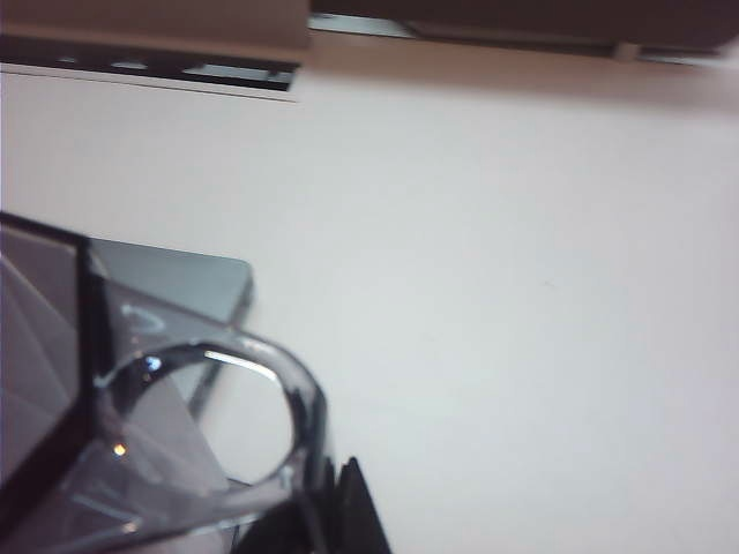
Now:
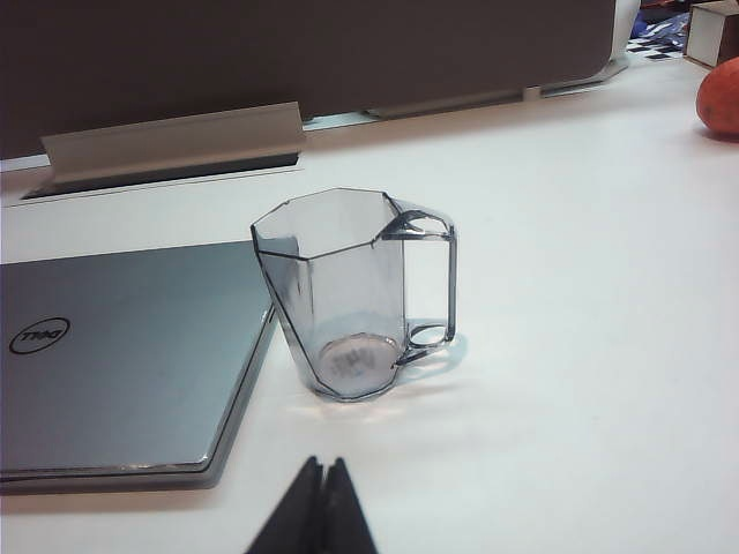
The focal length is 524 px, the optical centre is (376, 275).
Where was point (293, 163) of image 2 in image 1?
[283, 86]
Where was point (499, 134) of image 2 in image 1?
[577, 112]
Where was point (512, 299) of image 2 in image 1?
[579, 492]
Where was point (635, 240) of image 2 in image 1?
out of view
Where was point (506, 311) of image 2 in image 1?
[568, 519]
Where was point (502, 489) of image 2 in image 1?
out of view
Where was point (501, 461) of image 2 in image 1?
out of view
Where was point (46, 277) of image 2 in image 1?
out of view
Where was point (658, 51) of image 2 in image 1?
out of view
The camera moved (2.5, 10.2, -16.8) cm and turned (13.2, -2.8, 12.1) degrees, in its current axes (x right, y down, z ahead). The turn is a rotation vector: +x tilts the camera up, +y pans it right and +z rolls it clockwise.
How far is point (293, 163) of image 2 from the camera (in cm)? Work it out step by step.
Same point in image 1: (283, 86)
Lens distortion: small
Corrected for the turn = (283, 86) rotated by (-13.2, 2.8, -12.1) degrees = (290, 234)
Shift in y = 234 - 163 = 71 px
Pixels from centre = 234 - 275 = -41 px
Depth = (focal length × move down - pixels from centre × move ahead) / shift = (524 × 10.2 - (-41) × (-16.8)) / 71 = (5344.8 - 688.8) / 71 = 4656 / 71 = 65.6 cm
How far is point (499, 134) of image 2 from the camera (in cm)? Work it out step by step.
Same point in image 1: (577, 112)
Lens distortion: small
Corrected for the turn = (577, 112) rotated by (-13.2, 2.8, -12.1) degrees = (570, 196)
Shift in x = 570 - 499 = 71 px
Pixels from centre = 570 - 376 = 194 px
Depth = (focal length × move right - pixels from centre × move ahead) / shift = (524 × 2.5 - 194 × (-16.8)) / 71 = (1310 - (-3259.2)) / 71 = 4569.2 / 71 = 64.4 cm
